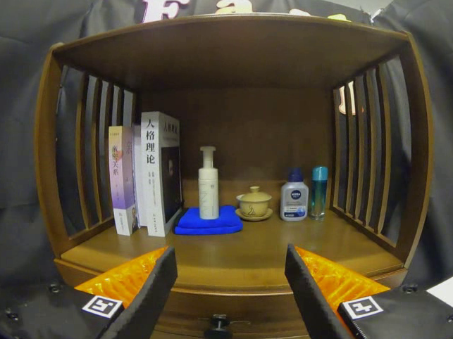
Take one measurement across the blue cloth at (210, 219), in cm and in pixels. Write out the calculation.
True size ≈ 12.0 cm
Edges: (178, 221), (239, 219)
Size in the image = √((239 − 178)² + (221 − 219)²) = 61 px
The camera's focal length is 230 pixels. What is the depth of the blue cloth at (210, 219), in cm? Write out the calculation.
Distance = focal length × true size / size in the image = 230 × 12.0 / 61 = 45.2 cm
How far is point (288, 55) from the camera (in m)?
0.352
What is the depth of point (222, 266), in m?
0.296
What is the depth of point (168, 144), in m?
0.456
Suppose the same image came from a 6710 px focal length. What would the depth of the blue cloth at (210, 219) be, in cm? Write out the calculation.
Distance = focal length × true size / size in the image = 6710 × 12.0 / 61 = 1320.0 cm
